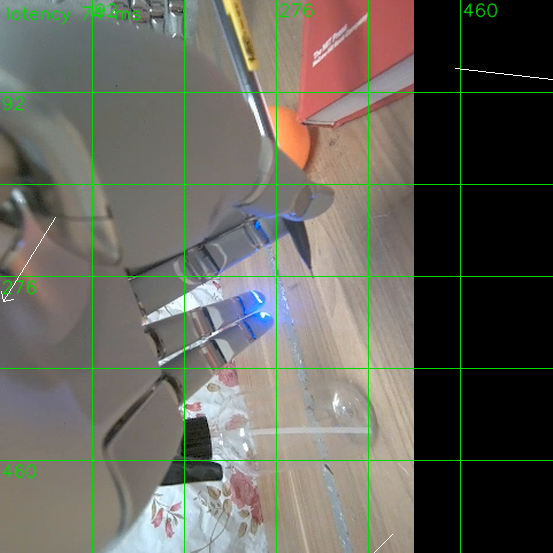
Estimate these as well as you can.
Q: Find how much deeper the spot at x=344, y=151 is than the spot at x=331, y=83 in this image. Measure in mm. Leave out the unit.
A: 44
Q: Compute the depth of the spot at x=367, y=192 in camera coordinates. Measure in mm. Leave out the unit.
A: 204
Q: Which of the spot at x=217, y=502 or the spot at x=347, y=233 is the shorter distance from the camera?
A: spot at x=347, y=233
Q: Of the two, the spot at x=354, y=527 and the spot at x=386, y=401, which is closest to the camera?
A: spot at x=386, y=401
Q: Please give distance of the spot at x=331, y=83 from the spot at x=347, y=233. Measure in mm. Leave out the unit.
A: 105
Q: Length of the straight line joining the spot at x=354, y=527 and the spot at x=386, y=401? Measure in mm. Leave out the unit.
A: 141
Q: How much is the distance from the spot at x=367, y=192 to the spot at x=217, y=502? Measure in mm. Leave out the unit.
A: 514
